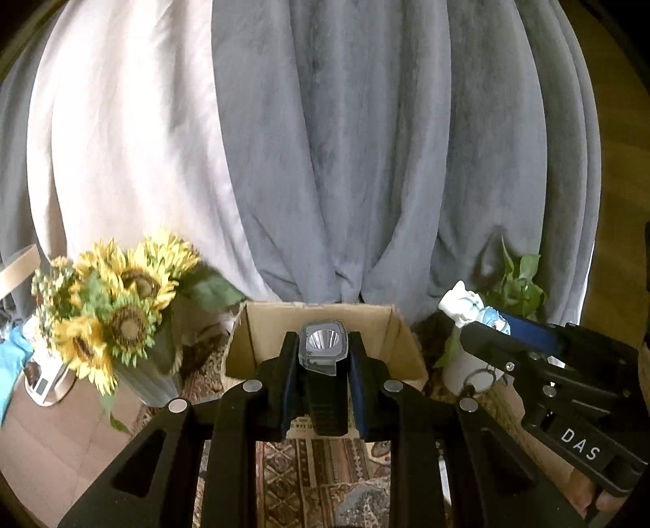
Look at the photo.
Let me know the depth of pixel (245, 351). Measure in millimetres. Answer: Roughly 347 mm.
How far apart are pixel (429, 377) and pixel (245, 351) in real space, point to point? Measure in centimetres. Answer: Roughly 33.7 cm.
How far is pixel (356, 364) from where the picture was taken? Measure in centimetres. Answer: Roughly 9.1 cm.
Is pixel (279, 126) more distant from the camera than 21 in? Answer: No.
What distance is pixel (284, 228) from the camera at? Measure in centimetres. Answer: Roughly 34.7 cm.
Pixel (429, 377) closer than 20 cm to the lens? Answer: No.
